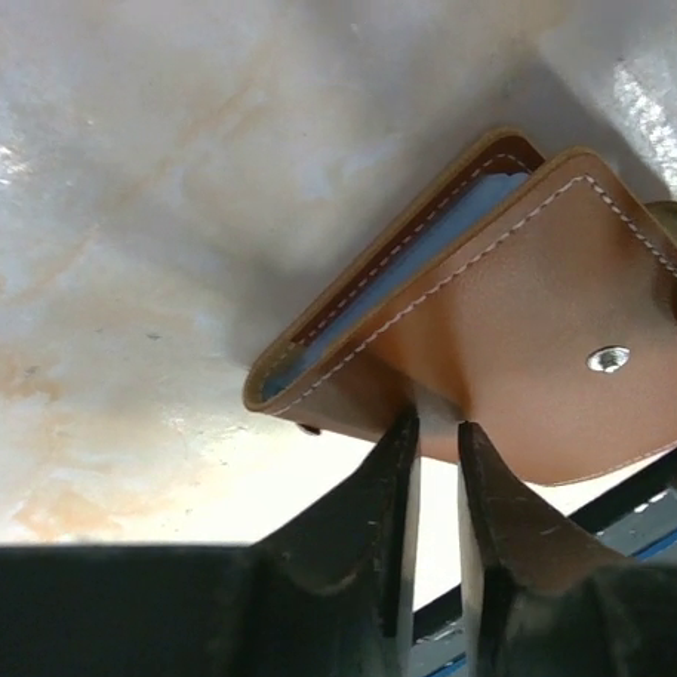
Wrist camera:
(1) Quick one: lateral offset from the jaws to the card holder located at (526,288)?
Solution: right 17 mm
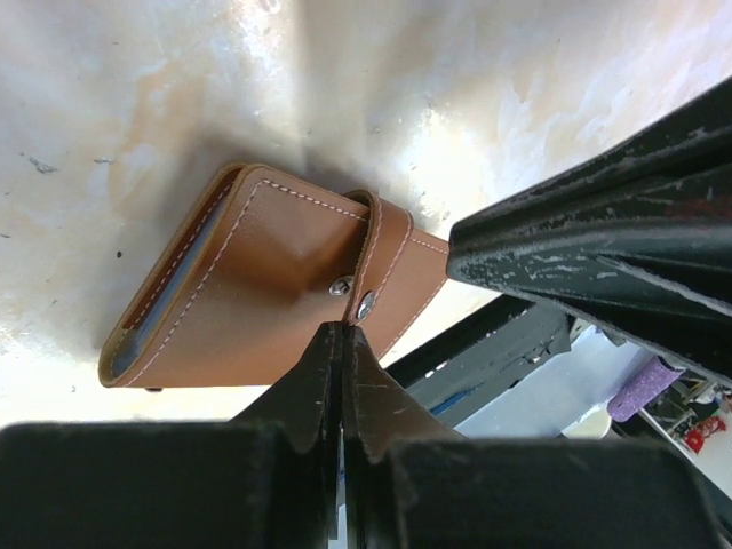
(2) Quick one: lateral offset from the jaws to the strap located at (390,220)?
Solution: right 15 mm
